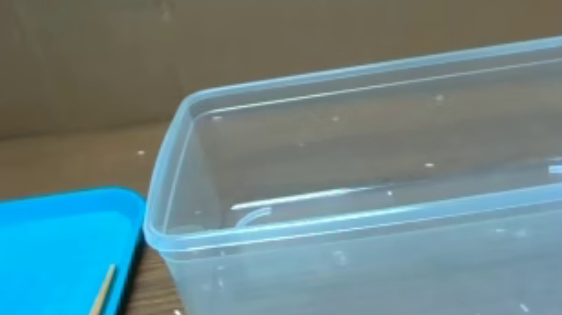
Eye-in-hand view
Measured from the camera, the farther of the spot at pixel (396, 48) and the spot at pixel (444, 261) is the spot at pixel (396, 48).
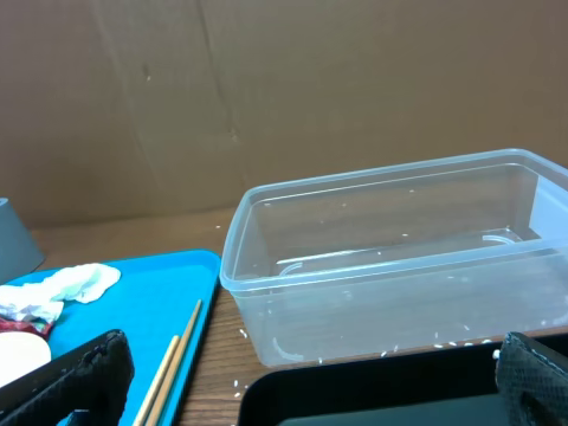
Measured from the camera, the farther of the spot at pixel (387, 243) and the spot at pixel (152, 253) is the spot at pixel (152, 253).
